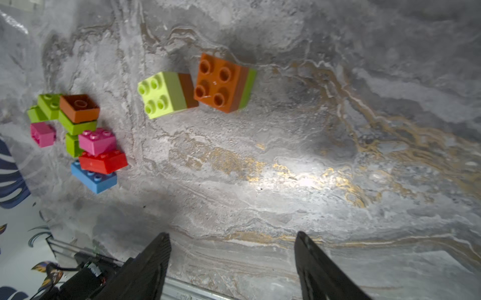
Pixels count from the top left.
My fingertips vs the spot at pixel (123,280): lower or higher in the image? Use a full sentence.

In the image, the fingertips appear higher than the spot at pixel (123,280).

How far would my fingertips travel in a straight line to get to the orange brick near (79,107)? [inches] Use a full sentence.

The distance from the fingertips to the orange brick near (79,107) is 10.6 inches.

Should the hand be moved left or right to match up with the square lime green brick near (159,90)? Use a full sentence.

Horizontally, the square lime green brick near (159,90) is offset from the gripper to the left.

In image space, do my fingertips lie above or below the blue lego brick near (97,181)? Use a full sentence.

In the image, the fingertips are below the blue lego brick near (97,181).

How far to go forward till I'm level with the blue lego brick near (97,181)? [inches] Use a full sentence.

The remaining forward travel before the fingers are even with the blue lego brick near (97,181) is 5.6 inches.

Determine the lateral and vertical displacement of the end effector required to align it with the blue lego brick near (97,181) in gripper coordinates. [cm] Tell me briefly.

Shift 20.6 centimetres left and 7.0 centimetres down.

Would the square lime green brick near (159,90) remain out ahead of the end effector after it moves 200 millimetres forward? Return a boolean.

false

